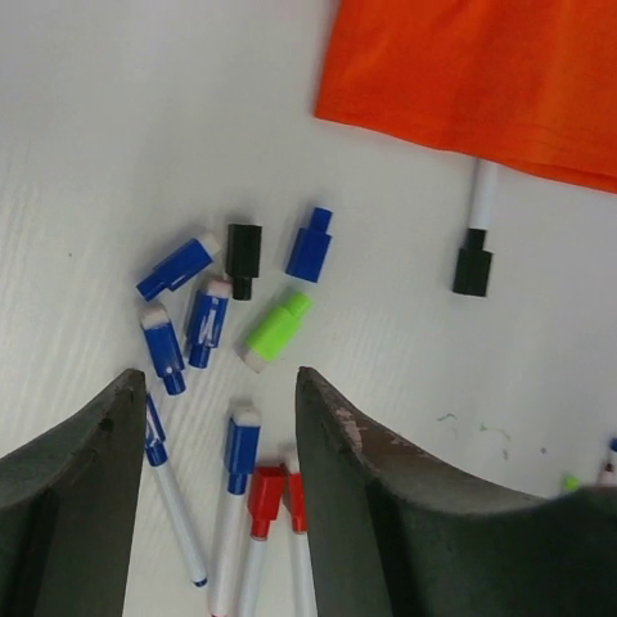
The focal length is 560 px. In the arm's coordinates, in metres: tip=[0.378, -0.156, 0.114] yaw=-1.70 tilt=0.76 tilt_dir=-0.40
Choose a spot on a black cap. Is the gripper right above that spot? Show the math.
Black cap: pixel (243, 234)
Spot straight below the gripper: (168, 320)
Offset right in the image: about 0.034 m
Offset up in the image: about 0.037 m
Image right, in the arm's axes = (cos(yaw), sin(yaw)) = (cos(-1.70), sin(-1.70)) = (-0.129, -0.992)
Image up, in the arm's axes = (-sin(yaw), cos(yaw)) = (0.992, -0.129)
Move = offset right * image right + offset up * image up = 0.034 * (-0.129, -0.992) + 0.037 * (0.992, -0.129) = (0.032, -0.039) m
Goal = tip + move = (0.378, -0.156) + (0.032, -0.039) = (0.410, -0.195) m
Distance to move = sqrt(0.032^2 + (-0.039)^2) = 0.050 m
Lined up (within 0.02 m)? 0.050 >= 0.02, so no
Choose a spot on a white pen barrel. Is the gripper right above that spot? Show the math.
White pen barrel: pixel (163, 472)
Spot straight below the gripper: (168, 320)
Offset right in the image: about -0.003 m
Offset up in the image: about -0.073 m
Image right, in the arm's axes = (cos(yaw), sin(yaw)) = (cos(-1.70), sin(-1.70)) = (-0.129, -0.992)
Image up, in the arm's axes = (-sin(yaw), cos(yaw)) = (0.992, -0.129)
Move = offset right * image right + offset up * image up = -0.003 * (-0.129, -0.992) + (-0.073) * (0.992, -0.129) = (-0.072, 0.012) m
Goal = tip + move = (0.378, -0.156) + (-0.072, 0.012) = (0.306, -0.144) m
Distance to move = sqrt((-0.072)^2 + 0.012^2) = 0.073 m
Lined up (within 0.02 m)? 0.073 >= 0.02, so no
